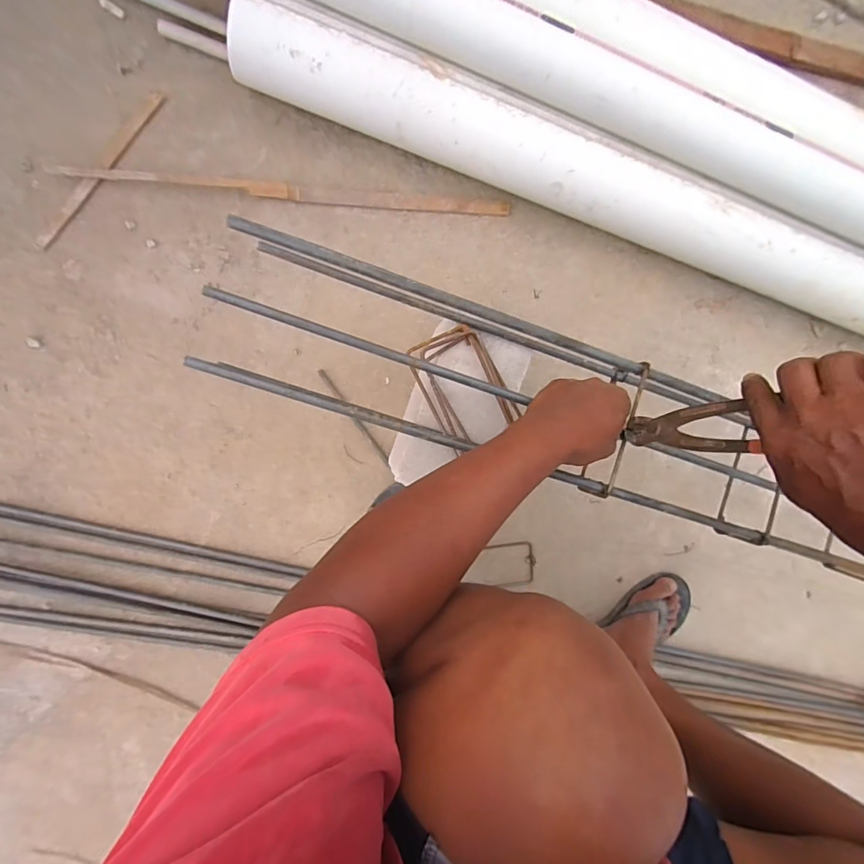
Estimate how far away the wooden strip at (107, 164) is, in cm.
60.0
